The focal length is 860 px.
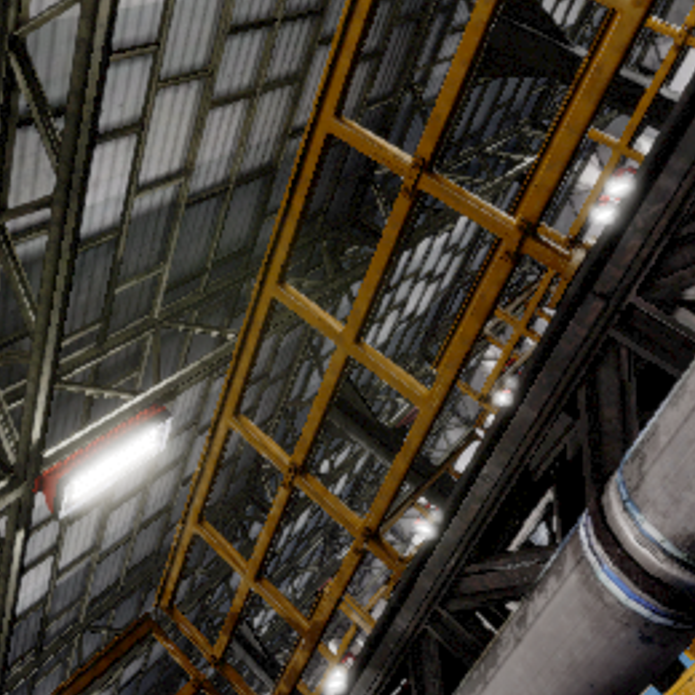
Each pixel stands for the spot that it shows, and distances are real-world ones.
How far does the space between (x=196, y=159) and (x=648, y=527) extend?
7831 millimetres

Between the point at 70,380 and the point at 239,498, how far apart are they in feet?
32.0

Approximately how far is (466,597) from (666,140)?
2442mm

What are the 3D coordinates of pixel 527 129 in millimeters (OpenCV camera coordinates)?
(4040, -5103, 19728)

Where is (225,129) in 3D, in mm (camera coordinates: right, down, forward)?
(-1507, -2698, 10099)

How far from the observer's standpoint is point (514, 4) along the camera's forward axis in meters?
11.7

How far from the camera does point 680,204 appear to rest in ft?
9.99

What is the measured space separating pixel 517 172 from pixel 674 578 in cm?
1572

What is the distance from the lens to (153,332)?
1146cm

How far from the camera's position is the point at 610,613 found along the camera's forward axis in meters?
3.28

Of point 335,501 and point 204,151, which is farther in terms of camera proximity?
point 204,151

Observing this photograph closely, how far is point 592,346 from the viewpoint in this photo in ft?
11.4

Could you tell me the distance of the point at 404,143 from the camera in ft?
49.4

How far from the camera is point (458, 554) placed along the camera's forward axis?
4361 mm

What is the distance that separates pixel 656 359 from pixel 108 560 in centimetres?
1396

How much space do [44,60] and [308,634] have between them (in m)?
5.06

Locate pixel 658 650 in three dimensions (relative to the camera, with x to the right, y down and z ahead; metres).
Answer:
(1.01, 0.97, 3.32)

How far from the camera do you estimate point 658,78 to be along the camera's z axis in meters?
6.73

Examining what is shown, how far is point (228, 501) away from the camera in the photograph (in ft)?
63.3
